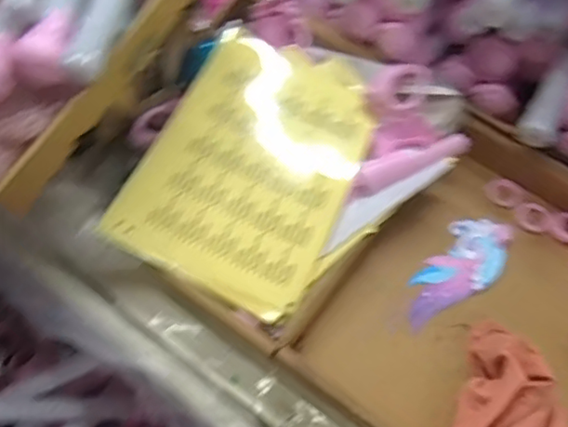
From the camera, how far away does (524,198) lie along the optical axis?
2.462ft

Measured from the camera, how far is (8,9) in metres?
0.538

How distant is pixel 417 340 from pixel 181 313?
0.870 feet

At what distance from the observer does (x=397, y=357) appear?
655 millimetres

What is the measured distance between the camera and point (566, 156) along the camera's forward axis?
0.735 metres

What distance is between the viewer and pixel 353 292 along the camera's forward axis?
67.6 centimetres

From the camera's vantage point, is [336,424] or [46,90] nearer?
[46,90]

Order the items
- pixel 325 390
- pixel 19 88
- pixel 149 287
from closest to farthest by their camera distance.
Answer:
pixel 19 88
pixel 325 390
pixel 149 287

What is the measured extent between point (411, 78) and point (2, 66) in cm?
45.0

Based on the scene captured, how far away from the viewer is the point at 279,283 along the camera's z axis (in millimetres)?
647

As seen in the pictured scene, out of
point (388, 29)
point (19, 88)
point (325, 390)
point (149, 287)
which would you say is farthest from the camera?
point (388, 29)

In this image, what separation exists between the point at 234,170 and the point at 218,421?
0.276m

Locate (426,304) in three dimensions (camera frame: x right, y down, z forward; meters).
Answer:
(0.161, 0.104, 0.691)

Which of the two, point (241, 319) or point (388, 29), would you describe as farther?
point (388, 29)

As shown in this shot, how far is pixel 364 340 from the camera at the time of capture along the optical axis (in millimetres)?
655

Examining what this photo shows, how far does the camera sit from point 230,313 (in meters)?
0.630

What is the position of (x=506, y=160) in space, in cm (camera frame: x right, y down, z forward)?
(26.5, -6.2, 74.2)

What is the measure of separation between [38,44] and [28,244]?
8.59 inches

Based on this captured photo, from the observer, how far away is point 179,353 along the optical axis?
2.124 feet

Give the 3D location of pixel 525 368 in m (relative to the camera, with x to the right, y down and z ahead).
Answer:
(0.244, 0.158, 0.618)

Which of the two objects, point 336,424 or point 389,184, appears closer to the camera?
point 336,424

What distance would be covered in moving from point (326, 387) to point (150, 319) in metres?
0.210

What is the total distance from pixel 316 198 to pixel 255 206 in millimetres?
72
